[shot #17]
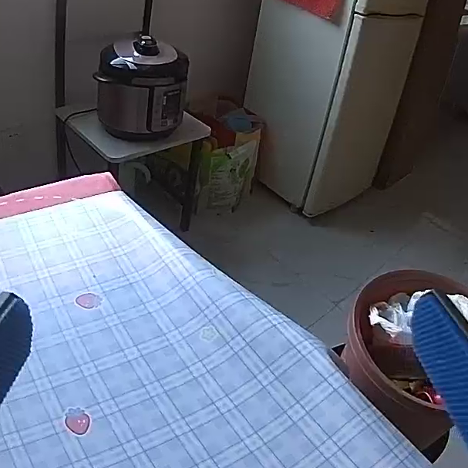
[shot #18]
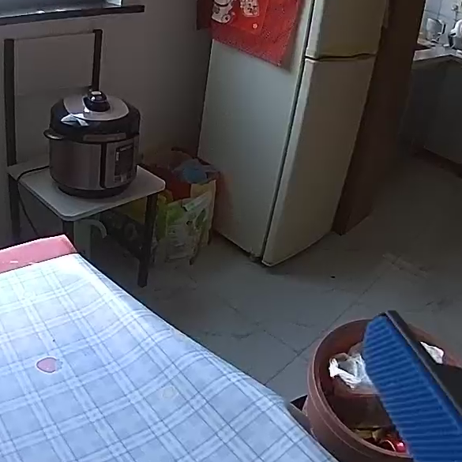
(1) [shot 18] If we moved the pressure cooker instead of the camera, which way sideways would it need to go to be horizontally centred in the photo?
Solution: right
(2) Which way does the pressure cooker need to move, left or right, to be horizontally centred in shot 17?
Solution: right
